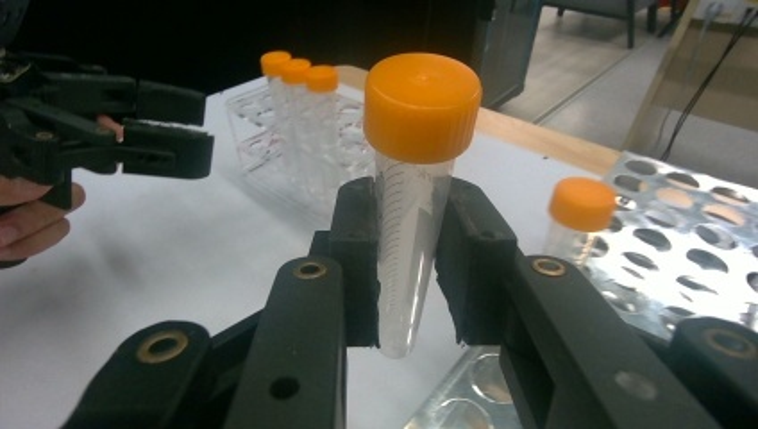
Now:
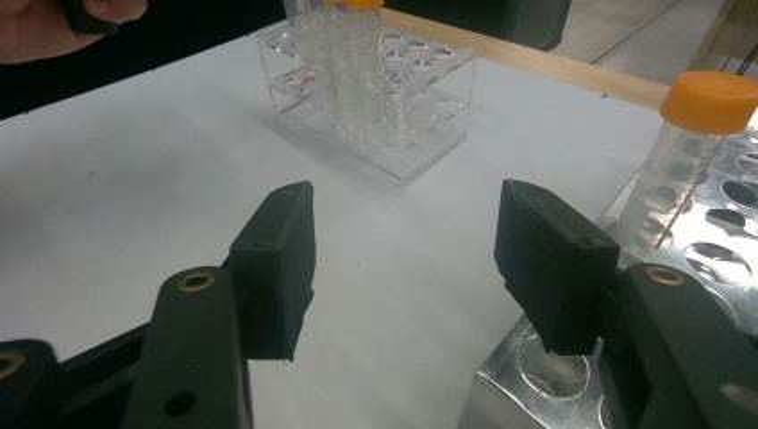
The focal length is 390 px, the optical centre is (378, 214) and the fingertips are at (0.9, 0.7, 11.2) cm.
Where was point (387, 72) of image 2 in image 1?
[343, 144]
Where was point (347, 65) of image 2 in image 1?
[307, 136]
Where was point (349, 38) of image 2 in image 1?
[308, 112]
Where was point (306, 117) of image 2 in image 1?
[271, 176]
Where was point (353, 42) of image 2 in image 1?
[312, 115]
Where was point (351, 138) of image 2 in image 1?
[312, 198]
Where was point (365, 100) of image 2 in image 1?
[324, 168]
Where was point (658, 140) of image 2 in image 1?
[550, 230]
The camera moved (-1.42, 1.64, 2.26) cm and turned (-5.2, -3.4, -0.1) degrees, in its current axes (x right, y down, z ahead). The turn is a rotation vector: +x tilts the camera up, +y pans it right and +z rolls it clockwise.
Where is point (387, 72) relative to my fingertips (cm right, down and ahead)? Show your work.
Match in image 1: (343, 144)
Lens distortion: small
Without the rotation = (343, 144) rotated by (5.2, 3.4, 0.1) degrees = (366, 107)
Shift in y = 107 - 72 = 35 px
Pixels from centre = 107 - 214 = -107 px
Depth = (focal length × move down - pixels from centre × move ahead) / shift = (390 × 1.64 - (-107) × 2.26) / 35 = (639.6 - (-241.82)) / 35 = 881.42 / 35 = 25.2 cm
Right of the camera = (x - centre x) × depth / focal length = (387 - 378) × 25.2 / 390 = 0.6 cm
Down from the camera = (y - centre y) × depth / focal length = (72 - 214) × 25.2 / 390 = -9.2 cm
From the fingertips = (right, down, depth) - fingertips = (0.6, -9.2, 25.2) - (0.9, 0.7, 11.2) = (-0.3, -9.9, 14.0) cm
Between the fingers? no
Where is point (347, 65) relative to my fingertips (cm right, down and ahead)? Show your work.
Match in image 1: (307, 136)
Lens distortion: small
Without the rotation = (307, 136) rotated by (5.2, 3.4, 0.1) degrees = (330, 99)
Shift in y = 99 - 65 = 34 px
Pixels from centre = 99 - 214 = -115 px
Depth = (focal length × move down - pixels from centre × move ahead) / shift = (390 × 1.64 - (-115) × 2.26) / 34 = (639.6 - (-259.9)) / 34 = 899.5 / 34 = 26.5 cm
Right of the camera = (x - centre x) × depth / focal length = (347 - 378) × 26.5 / 390 = -2.1 cm
Down from the camera = (y - centre y) × depth / focal length = (65 - 214) × 26.5 / 390 = -10.1 cm
From the fingertips = (right, down, depth) - fingertips = (-2.1, -10.1, 26.5) - (0.9, 0.7, 11.2) = (-3.0, -10.8, 15.3) cm
Between the fingers? no
